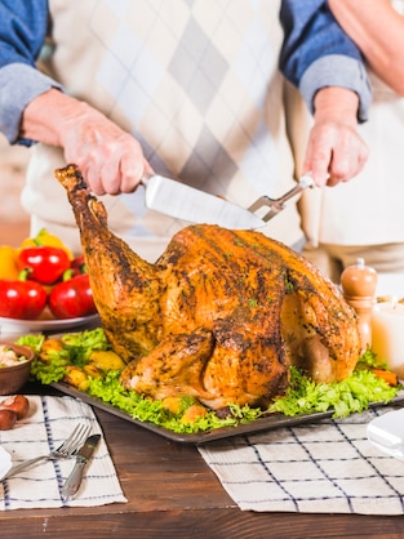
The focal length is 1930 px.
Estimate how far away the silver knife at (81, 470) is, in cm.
237.4
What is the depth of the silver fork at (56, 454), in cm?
242.7
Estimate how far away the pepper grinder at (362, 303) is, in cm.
276.8
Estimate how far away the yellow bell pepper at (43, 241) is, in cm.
320.3
